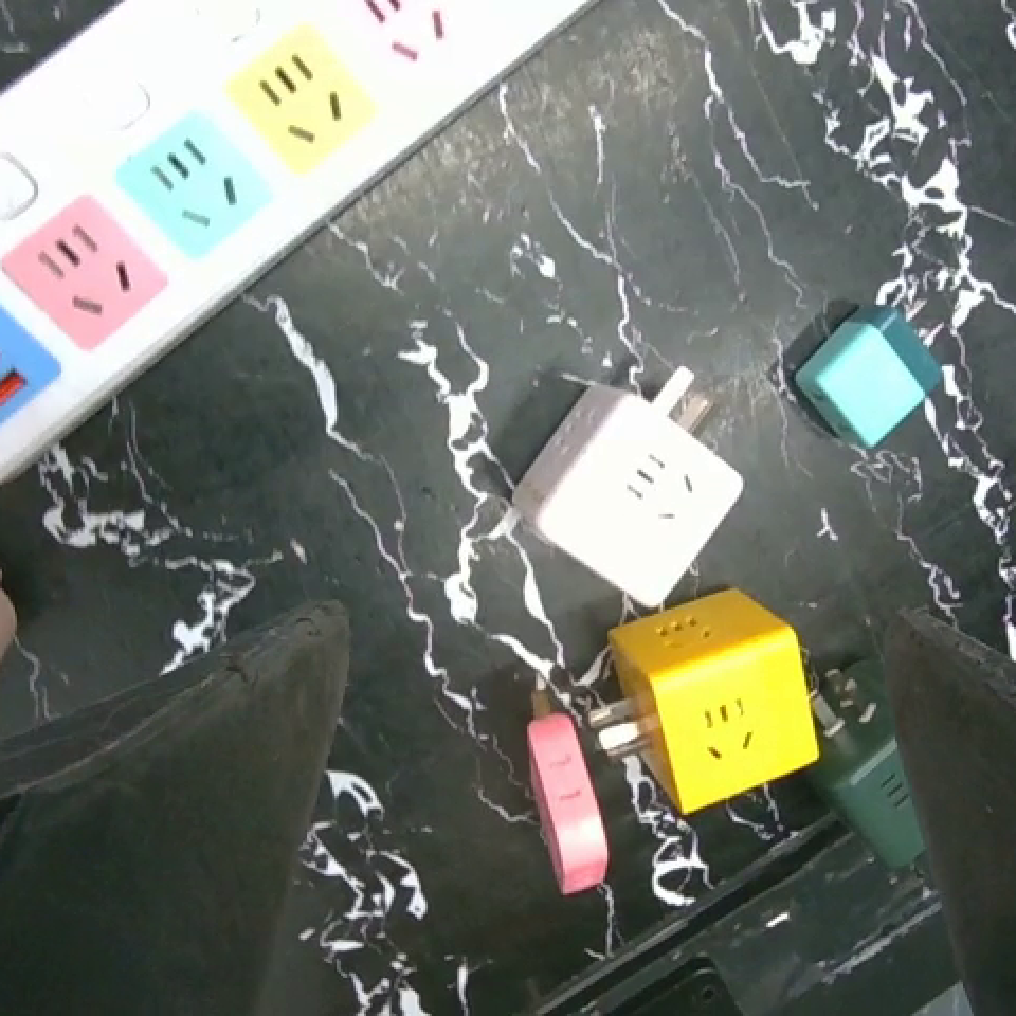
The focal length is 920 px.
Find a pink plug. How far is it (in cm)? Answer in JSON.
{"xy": [557, 756], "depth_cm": 32.9}
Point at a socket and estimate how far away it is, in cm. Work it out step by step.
Pixel: (77, 265)
Opposite edges: (43, 309), (125, 235)
Span in pixels = sqrt((125 - 43)**2 + (309 - 235)**2) = 110 px
Actual span ~ 3.3 cm
Distance = focal length * actual span / span in pixels = 920 * 3.3 / 110 = 27.6 cm
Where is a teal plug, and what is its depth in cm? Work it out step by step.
Pixel: (868, 375)
Opposite edges: (825, 421), (913, 332)
Span in pixels = sqrt((913 - 825)**2 + (421 - 332)**2) = 125 px
Actual span ~ 5.0 cm
Distance = focal length * actual span / span in pixels = 920 * 5.0 / 125 = 36.8 cm
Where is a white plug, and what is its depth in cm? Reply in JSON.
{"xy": [625, 498], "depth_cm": 31.1}
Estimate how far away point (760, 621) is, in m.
0.353
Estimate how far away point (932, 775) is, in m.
0.126
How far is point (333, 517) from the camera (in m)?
0.340
